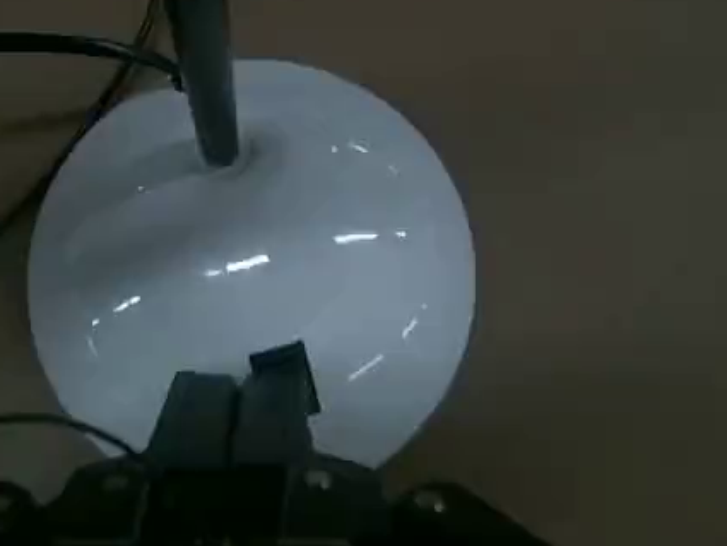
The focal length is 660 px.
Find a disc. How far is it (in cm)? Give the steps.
Position in the image: (171, 266)
Opposite edges: (32, 241), (472, 274)
Apparent size = √((472 − 32)² + (274 − 241)²) = 441 px
True size ≈ 13.8 cm
Depth = focal length × true size ÷ apparent size = 660 × 13.8 ÷ 441 = 20.7 cm
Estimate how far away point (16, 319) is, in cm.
21.0
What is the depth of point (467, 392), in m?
0.204
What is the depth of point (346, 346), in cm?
19.6
